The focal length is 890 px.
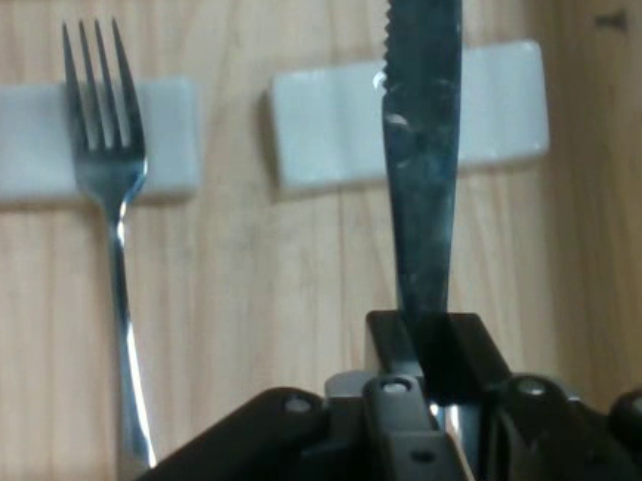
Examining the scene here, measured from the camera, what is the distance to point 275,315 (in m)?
0.34

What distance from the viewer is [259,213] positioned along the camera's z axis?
34.6 cm

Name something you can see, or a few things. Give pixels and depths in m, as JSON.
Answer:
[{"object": "fork", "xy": [107, 187], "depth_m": 0.327}]

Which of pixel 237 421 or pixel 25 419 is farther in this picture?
pixel 25 419

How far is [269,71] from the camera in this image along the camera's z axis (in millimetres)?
349

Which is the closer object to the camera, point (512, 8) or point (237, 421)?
point (237, 421)

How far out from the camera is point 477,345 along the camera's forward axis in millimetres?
162

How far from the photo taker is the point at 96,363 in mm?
339

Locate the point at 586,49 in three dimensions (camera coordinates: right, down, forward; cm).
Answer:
(10.3, -7.4, 35.1)

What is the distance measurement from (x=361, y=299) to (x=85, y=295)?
0.11m

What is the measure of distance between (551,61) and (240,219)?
5.38 inches

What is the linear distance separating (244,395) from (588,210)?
5.90 inches

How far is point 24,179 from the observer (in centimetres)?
33.0

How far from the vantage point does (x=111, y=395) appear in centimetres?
33.8

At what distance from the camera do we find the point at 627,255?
1.107 ft

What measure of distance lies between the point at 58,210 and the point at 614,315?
8.47 inches

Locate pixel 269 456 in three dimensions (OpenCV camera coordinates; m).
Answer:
(-0.007, 0.030, 0.124)
